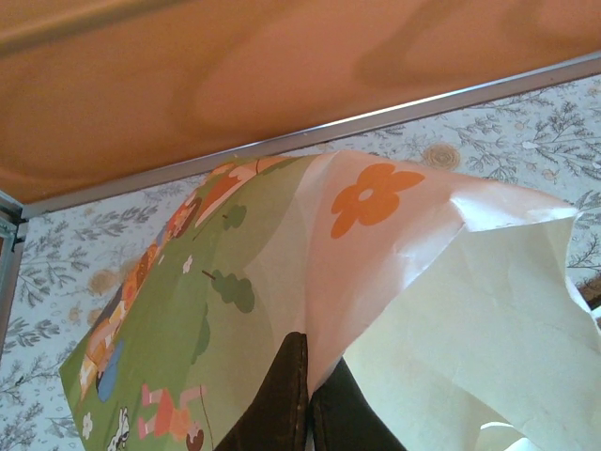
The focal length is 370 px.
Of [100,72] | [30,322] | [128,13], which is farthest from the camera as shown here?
[30,322]

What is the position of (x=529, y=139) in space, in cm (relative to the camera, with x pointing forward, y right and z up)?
(39.5, 24.8, 9.3)

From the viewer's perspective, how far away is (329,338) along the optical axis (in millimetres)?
81

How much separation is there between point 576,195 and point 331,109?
27.8 centimetres

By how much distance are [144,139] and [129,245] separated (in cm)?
13.0

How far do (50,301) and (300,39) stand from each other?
0.39m

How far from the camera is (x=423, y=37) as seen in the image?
1.300 ft

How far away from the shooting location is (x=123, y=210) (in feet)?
1.44

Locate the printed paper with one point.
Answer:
[394, 283]

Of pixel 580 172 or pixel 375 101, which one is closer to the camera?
pixel 580 172

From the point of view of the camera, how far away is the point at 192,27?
0.34 metres

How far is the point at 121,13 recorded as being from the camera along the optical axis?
1.047 feet

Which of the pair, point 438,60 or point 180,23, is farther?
point 438,60

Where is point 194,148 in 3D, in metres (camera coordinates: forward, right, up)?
(0.470, -0.136, 0.097)

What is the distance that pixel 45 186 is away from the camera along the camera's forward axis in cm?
47.8

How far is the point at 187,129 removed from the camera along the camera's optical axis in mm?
442

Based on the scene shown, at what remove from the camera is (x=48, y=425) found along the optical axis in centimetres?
33.9

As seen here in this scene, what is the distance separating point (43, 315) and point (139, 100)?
25.5cm
